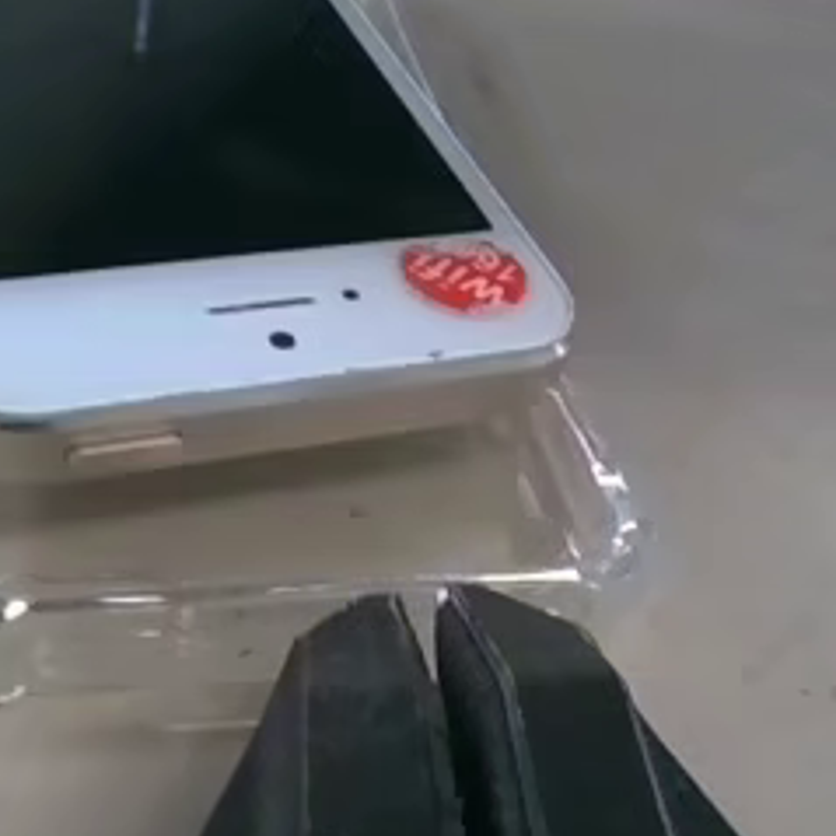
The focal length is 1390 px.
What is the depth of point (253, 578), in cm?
11.1
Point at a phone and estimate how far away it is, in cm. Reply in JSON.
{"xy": [190, 232], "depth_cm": 12.0}
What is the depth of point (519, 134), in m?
0.166
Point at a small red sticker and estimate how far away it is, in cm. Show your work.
Pixel: (470, 274)
Opposite edges: (407, 278), (526, 278)
Size in pixels = 526 − 407 = 119 px
Actual size ≈ 1.1 cm
Depth = focal length × actual size / size in pixels = 1390 × 1.1 / 119 = 12.8 cm
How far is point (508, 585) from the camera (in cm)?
11.5
